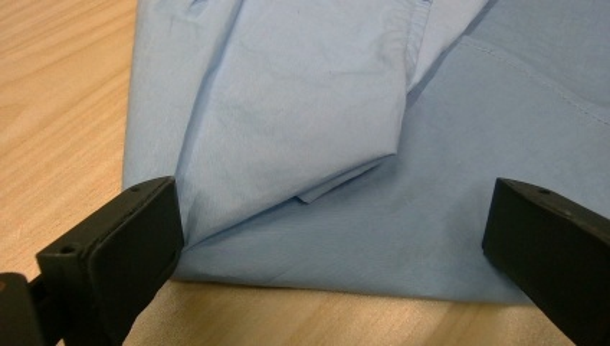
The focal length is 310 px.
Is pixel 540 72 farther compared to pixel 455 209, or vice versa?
pixel 540 72

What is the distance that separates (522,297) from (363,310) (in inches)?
1.62

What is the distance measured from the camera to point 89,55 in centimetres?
13.3

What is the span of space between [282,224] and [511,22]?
124 mm

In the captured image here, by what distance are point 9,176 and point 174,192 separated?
0.075 meters

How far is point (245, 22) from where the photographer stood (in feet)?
0.420

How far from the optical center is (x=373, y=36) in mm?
123

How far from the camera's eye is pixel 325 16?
130 mm

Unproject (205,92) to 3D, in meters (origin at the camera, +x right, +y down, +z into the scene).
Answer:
(-0.034, -0.027, 0.105)

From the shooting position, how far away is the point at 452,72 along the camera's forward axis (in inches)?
4.55

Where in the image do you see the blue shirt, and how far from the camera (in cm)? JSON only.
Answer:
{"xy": [346, 144], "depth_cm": 9.7}

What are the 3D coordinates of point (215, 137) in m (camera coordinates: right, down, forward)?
(-0.028, -0.011, 0.096)

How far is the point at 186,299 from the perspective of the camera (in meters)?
0.090

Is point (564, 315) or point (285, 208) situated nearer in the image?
point (564, 315)

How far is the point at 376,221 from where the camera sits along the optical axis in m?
0.089

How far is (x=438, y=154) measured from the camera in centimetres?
9.9

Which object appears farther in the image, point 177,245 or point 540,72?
point 540,72

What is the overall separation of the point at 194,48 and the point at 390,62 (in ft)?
0.236
